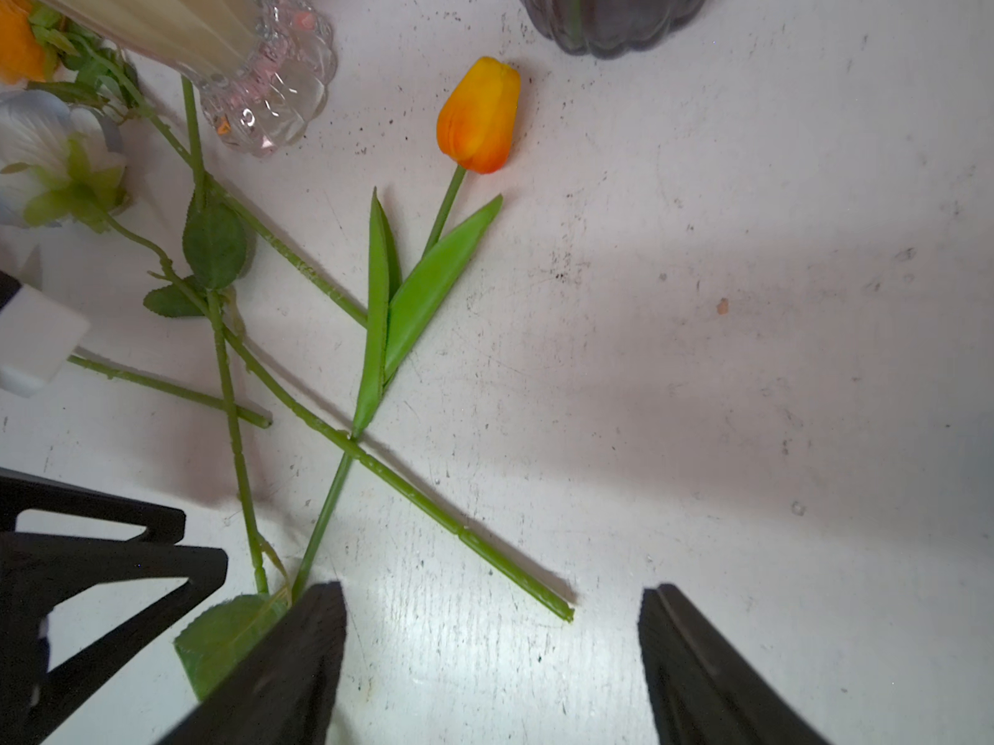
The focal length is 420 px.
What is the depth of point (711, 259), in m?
0.178
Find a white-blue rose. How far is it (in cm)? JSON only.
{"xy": [38, 153], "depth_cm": 24.7}
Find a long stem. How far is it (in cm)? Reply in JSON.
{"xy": [108, 370], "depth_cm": 27.5}
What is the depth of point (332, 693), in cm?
9.2
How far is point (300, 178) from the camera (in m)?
0.248
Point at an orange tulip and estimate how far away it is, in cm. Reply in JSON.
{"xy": [477, 117], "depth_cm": 18.5}
